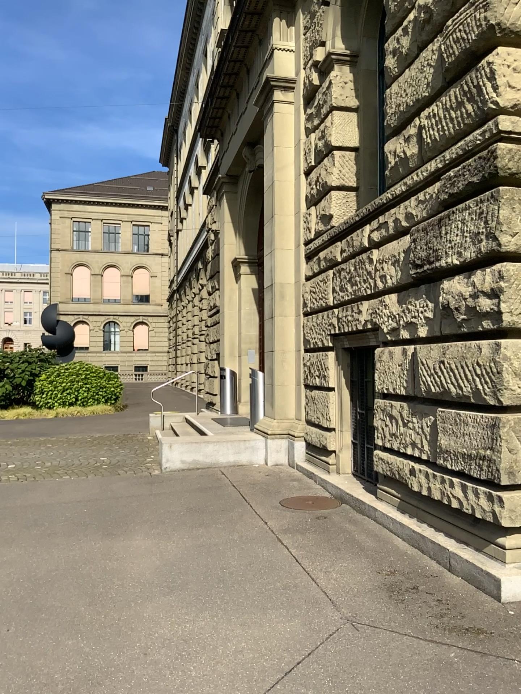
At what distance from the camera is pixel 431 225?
15.4ft

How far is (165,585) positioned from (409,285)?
307 cm

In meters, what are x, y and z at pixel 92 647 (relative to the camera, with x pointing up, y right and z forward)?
(-1.62, -0.88, 3.05)

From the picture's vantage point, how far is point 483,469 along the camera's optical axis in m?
3.97

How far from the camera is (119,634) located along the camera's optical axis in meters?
3.20

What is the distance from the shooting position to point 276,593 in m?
3.73

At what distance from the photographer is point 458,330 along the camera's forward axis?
14.1 ft

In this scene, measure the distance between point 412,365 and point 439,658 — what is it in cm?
242

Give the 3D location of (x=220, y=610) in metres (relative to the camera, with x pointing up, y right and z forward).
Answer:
(-1.64, -0.24, 3.51)

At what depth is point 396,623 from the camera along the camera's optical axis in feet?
11.0

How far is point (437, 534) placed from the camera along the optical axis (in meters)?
4.44

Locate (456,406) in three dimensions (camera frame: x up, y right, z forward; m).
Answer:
(-0.49, 1.44, 4.27)

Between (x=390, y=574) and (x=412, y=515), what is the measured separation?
0.97m

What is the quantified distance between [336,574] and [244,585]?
653 mm

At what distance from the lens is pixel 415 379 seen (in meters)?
4.87

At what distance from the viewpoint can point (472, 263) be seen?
13.7 ft
